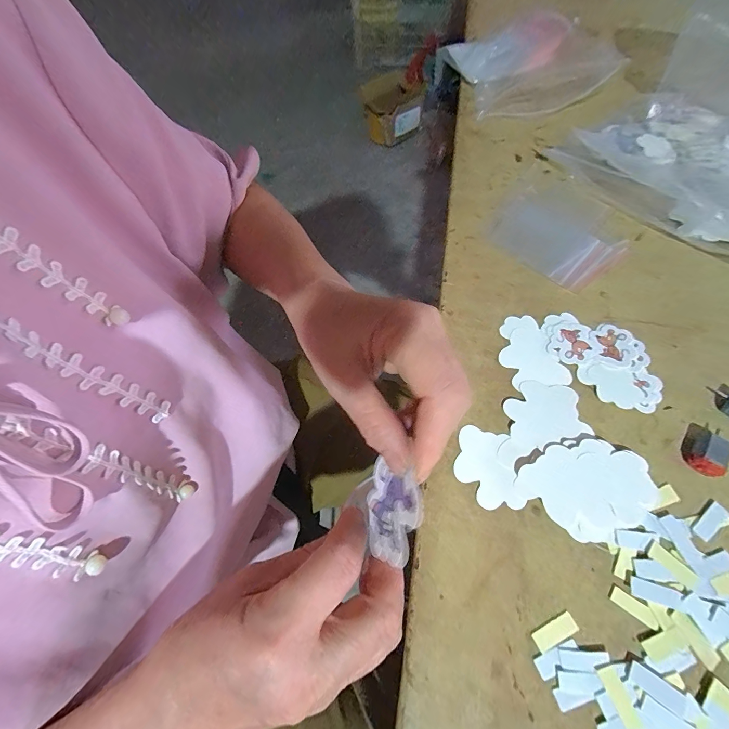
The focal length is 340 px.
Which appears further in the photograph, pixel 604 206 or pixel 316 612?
pixel 604 206

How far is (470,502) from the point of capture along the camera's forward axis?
25.0 centimetres

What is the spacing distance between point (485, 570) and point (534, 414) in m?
0.12

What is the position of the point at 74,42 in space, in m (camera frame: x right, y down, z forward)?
(-0.151, -0.167, 0.178)

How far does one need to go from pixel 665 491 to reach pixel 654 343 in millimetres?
125

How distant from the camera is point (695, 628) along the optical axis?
0.678 feet

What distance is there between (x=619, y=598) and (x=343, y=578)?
0.618ft

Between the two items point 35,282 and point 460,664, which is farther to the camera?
point 460,664

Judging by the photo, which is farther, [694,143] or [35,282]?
[694,143]

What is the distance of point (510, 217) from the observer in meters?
0.37

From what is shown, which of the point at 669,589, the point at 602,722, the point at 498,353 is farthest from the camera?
the point at 498,353

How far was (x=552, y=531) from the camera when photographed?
0.24 meters

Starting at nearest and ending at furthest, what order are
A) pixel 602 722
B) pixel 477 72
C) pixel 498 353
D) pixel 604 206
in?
pixel 602 722, pixel 498 353, pixel 604 206, pixel 477 72

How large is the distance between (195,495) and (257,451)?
68mm

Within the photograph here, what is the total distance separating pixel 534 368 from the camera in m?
0.29

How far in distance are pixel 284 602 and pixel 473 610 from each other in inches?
5.53

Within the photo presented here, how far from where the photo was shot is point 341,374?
0.19 metres

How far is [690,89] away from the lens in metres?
0.41

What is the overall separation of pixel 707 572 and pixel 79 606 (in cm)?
37.7

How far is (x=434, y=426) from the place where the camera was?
6.22 inches

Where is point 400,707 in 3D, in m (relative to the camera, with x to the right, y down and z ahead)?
(0.021, 0.202, 0.203)

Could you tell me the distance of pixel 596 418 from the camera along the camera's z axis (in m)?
0.27

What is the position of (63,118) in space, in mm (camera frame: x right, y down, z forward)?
(-161, -131, 184)
